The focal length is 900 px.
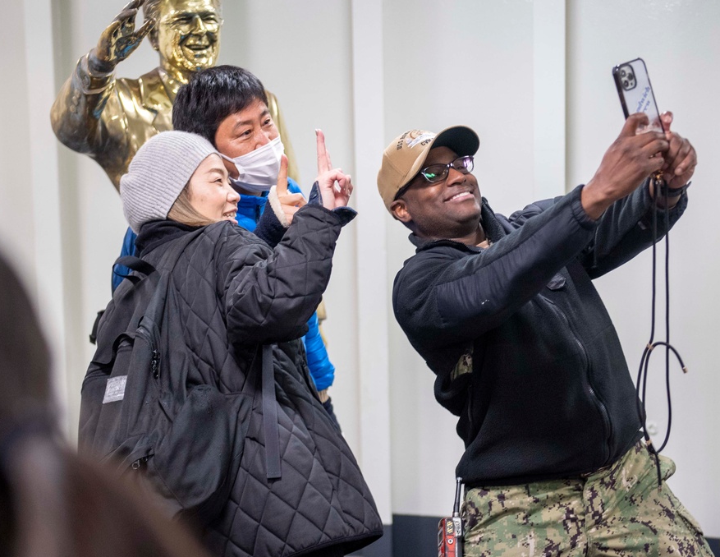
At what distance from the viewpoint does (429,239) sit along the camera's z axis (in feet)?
6.81

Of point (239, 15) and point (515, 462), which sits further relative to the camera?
point (239, 15)

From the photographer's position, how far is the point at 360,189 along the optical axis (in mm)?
3700

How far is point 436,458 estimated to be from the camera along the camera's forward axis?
3785mm

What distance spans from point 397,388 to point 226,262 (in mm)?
2205

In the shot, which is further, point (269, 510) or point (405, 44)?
point (405, 44)

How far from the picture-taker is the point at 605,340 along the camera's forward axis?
1.95 metres

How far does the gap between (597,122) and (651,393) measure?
108cm

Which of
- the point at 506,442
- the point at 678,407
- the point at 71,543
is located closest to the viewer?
the point at 71,543

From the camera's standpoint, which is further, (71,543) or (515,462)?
(515,462)

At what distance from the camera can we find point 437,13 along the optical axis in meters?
3.69

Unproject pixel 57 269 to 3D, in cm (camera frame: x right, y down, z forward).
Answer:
(-136, -4, 404)

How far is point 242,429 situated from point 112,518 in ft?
3.82

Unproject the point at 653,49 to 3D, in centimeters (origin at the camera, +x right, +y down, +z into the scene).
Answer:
(113, -88, 342)

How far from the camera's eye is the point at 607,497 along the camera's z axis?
1892mm

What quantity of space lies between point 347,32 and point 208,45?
1.01m

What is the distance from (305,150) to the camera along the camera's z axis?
12.9 ft

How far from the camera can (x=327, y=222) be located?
168 centimetres

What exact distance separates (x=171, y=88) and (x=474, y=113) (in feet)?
4.19

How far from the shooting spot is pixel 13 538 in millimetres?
506

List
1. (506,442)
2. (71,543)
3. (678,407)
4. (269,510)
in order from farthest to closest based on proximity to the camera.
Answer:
(678,407) > (506,442) > (269,510) > (71,543)

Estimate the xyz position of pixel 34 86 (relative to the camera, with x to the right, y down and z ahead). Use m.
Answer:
(-1.45, -0.85, 4.01)

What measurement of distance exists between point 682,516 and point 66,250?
121 inches
